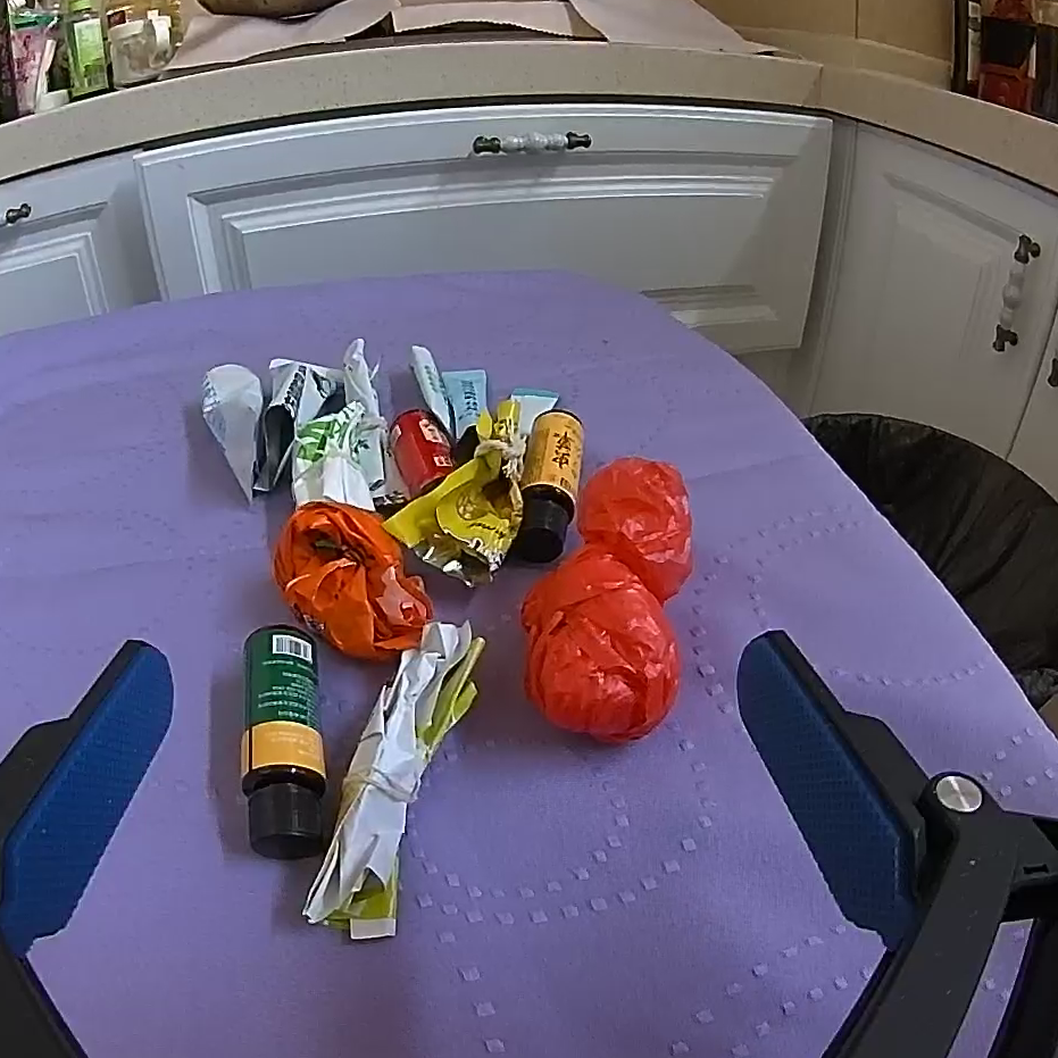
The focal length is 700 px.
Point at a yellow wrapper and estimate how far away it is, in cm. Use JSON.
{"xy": [460, 515], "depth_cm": 24.5}
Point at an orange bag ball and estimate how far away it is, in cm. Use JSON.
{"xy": [347, 577], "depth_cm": 21.5}
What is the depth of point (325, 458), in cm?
27.3
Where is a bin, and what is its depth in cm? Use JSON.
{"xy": [977, 532], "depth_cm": 40.6}
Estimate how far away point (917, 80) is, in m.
0.748
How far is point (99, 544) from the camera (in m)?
0.273
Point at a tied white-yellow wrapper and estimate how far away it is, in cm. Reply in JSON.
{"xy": [403, 771], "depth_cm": 17.0}
